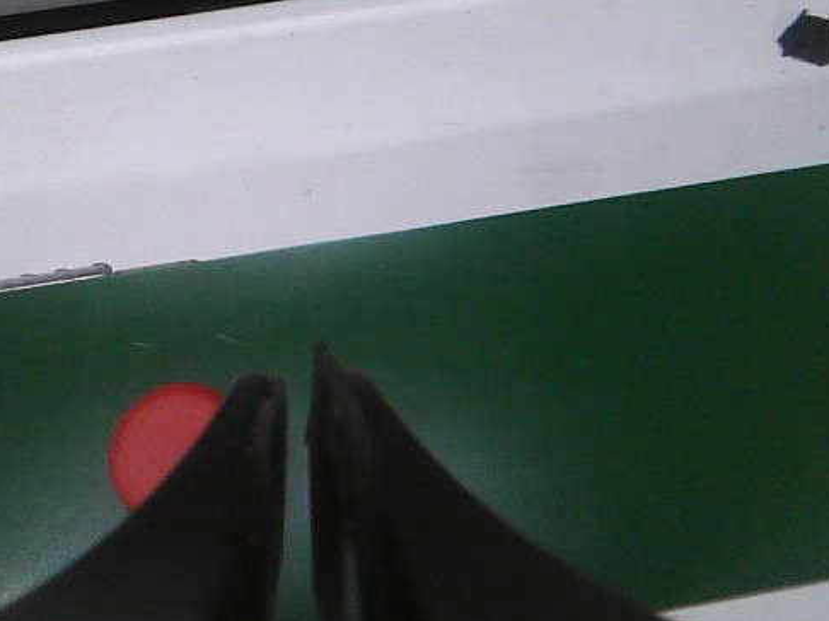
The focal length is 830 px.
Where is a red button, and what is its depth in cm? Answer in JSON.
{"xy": [162, 425], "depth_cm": 25.5}
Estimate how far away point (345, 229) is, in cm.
40.3
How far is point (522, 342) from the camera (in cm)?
31.0
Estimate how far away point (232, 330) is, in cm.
31.4
